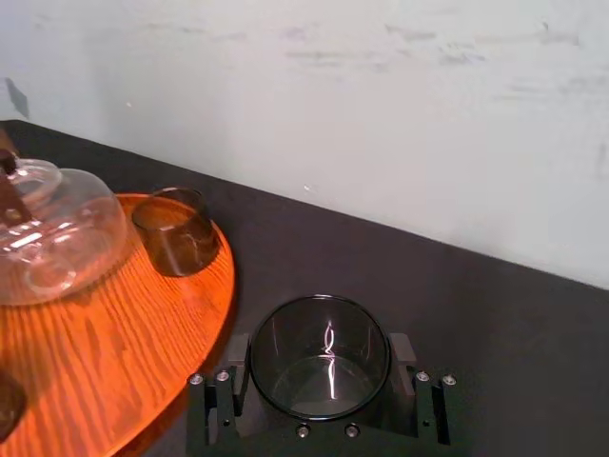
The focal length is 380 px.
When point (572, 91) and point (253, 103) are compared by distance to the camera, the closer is point (572, 91).
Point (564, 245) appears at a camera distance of 32.0 cm.
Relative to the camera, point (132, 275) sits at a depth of 35.7 cm.
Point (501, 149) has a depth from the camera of 30.5 cm.
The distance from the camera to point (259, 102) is 40.7 cm.
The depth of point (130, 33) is 45.4 cm.
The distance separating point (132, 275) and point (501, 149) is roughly 34.8 cm.
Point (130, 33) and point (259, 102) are 19.8 cm apart.
